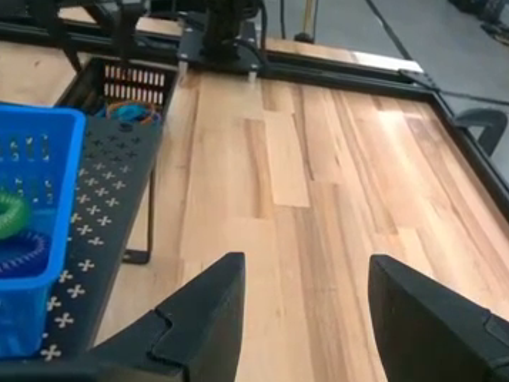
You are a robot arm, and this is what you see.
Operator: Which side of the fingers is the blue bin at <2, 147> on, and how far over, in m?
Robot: Looks like 0.145 metres to the left.
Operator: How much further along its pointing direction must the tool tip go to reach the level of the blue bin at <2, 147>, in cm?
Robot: The blue bin at <2, 147>: 12.5 centimetres.
